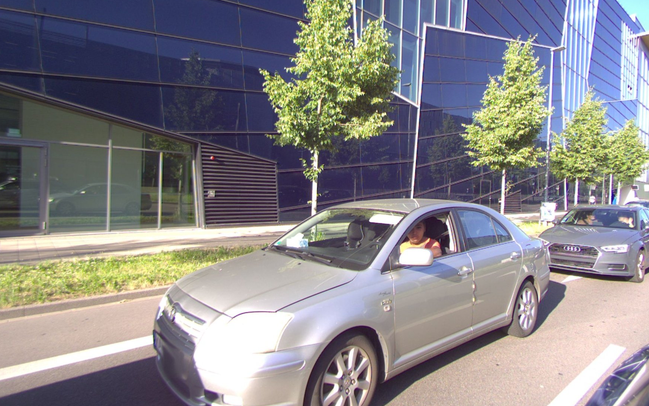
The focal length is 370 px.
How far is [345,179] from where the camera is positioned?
605 inches

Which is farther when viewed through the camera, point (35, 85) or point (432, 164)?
point (432, 164)

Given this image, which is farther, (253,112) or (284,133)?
(253,112)

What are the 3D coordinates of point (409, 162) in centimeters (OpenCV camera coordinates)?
(420, -191, 1811)

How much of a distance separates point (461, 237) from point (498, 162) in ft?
42.4

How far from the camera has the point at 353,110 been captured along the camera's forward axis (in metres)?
9.25

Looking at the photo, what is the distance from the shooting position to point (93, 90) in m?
9.50

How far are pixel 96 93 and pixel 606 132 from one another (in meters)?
24.5

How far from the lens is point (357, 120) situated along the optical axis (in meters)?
8.71

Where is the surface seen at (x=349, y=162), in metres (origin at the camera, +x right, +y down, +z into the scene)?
(1.07, -1.64, 15.49)

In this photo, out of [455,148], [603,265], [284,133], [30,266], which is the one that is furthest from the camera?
[455,148]

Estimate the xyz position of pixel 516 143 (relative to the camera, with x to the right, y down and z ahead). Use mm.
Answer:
(7737, -2296, 14790)

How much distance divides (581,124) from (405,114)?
1208cm

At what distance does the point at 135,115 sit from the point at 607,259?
11.4m

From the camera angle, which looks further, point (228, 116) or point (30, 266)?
point (228, 116)

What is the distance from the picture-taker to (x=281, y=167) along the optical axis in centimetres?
1333

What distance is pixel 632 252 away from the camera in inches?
262

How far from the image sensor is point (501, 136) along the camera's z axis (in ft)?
46.0

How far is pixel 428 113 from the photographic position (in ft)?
62.0

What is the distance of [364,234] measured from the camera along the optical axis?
421 cm

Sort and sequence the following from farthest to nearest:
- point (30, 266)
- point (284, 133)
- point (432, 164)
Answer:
point (432, 164) → point (284, 133) → point (30, 266)

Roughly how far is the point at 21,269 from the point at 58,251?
58.2 inches

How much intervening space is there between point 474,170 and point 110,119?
19158 mm
